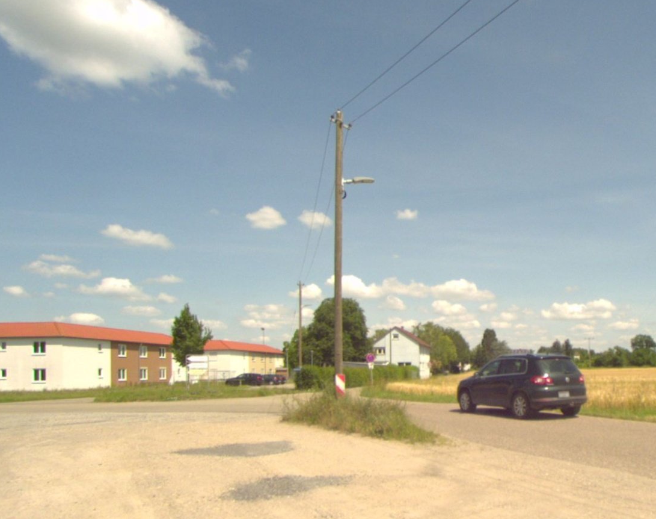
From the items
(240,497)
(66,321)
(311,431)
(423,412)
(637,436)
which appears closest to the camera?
(240,497)

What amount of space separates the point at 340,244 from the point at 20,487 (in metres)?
8.78

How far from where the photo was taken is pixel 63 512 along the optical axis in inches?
287

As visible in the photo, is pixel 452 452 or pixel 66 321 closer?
pixel 452 452

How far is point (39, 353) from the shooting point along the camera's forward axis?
211 feet

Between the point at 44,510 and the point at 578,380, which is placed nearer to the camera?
the point at 44,510

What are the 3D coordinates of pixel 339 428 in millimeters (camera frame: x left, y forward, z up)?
(-301, 12434, -3785)

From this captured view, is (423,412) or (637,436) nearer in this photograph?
(637,436)

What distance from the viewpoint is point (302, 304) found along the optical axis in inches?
1927

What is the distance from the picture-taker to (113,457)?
1189 centimetres

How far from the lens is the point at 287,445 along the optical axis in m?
11.6

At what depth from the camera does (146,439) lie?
14.7 metres

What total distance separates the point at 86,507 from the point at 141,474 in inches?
80.0

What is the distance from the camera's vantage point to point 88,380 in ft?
217

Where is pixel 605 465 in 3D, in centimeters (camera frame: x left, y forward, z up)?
(-406, 703, -296)

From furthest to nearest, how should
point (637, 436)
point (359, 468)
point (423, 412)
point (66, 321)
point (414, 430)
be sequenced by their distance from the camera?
point (66, 321) → point (423, 412) → point (414, 430) → point (637, 436) → point (359, 468)

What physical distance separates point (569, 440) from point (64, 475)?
29.0 feet

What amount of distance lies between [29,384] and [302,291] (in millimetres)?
32488

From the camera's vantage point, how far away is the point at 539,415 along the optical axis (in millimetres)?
11701

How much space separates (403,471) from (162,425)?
11990 mm

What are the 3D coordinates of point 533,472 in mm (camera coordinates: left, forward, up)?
(-2963, 7205, -3045)

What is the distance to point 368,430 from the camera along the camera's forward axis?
39.5 feet

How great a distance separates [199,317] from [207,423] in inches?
1006
